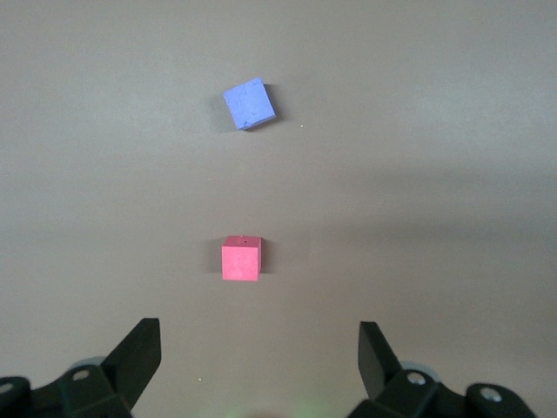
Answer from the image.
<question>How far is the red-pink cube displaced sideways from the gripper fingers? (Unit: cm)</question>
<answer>5 centimeters left</answer>
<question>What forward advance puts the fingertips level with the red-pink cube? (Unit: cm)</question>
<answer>Approximately 39 centimeters</answer>
